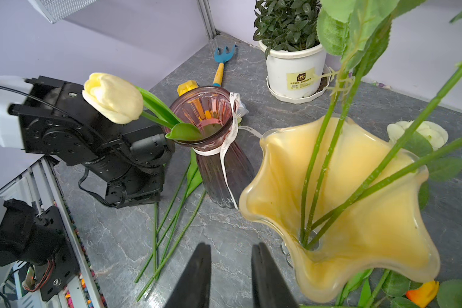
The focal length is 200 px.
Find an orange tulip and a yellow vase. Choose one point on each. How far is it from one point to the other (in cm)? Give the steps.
Orange tulip: at (421, 297), depth ≈ 26.2 cm
Yellow vase: at (379, 235), depth ≈ 17.3 cm
Difference in the image plane ≈ 16.6 cm
Depth difference = 26.2 − 17.3 = 8.9 cm
Total distance = √(difference in the image plane² + depth difference²) = √(16.6² + 8.9²) = 18.8 cm
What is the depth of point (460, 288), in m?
0.26
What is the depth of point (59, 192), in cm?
54.4
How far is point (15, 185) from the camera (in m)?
0.58
